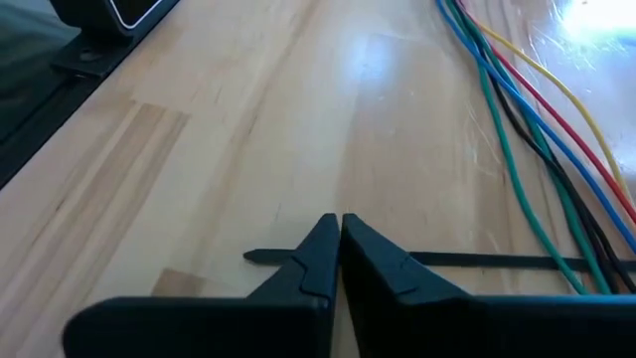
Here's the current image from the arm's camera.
Query: How far is pixel (281, 279) from where the picture was taken?
Result: 0.064m
Query: Find how much deeper pixel (596, 191) is than pixel (408, 267) in this image.
Result: 0.066m
Query: What's the distance to pixel (276, 239) from the camera position?
Result: 0.109m
